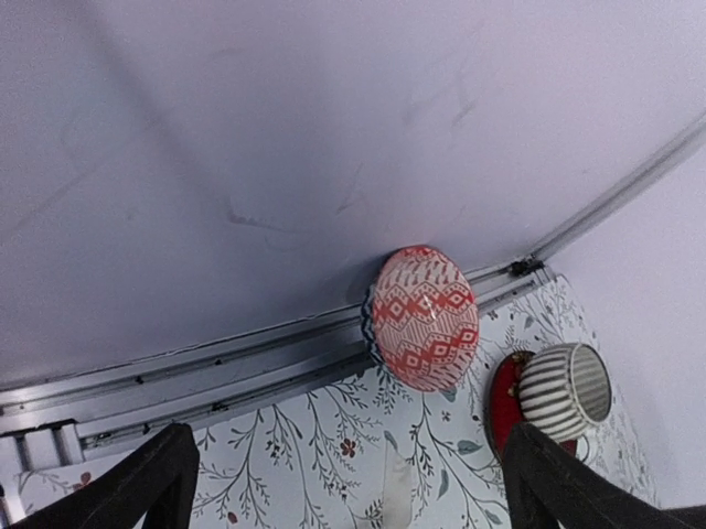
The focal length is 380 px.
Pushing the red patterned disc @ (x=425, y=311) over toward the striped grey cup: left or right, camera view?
Right.

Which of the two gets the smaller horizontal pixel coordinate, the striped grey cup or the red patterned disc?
The red patterned disc.

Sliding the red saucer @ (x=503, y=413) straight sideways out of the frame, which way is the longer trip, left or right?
Left.

